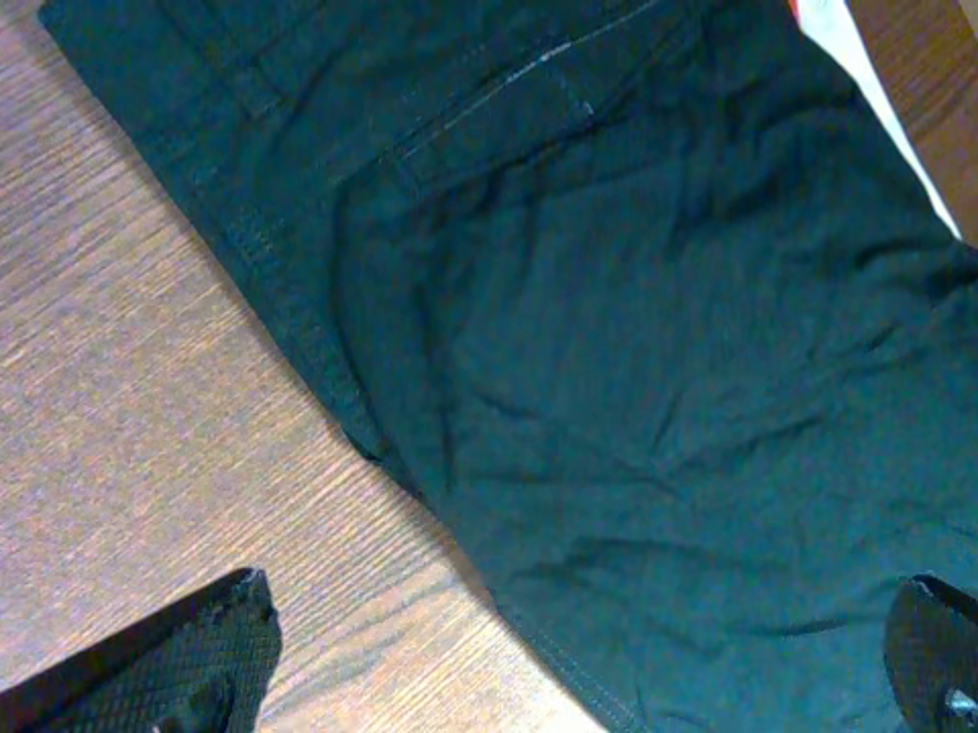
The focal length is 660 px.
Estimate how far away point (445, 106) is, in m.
0.247
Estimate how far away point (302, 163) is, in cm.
23.4
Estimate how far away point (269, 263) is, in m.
0.234
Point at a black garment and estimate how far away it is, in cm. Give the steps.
Pixel: (646, 349)
Edges: (409, 490), (864, 101)
Span in pixels = √((864 − 409)² + (490 − 101)²) = 599 px
Real span ≈ 25.1 cm
Depth = focal length × real span / span in pixels = 660 × 25.1 / 599 = 27.7 cm
